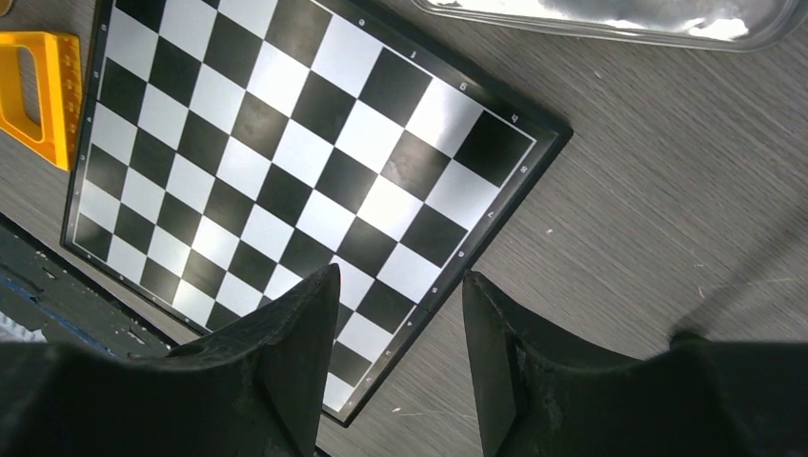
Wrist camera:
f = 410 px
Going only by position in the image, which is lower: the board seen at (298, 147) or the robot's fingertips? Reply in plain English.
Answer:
In the image, the robot's fingertips appear lower than the board seen at (298, 147).
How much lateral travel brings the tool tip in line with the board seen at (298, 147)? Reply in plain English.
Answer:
Looks like 63 millimeters to the left.
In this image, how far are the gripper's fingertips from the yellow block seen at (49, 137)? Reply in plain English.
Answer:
Estimated at 309 millimeters.
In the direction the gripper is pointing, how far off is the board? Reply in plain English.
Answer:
That'd be 117 millimeters.
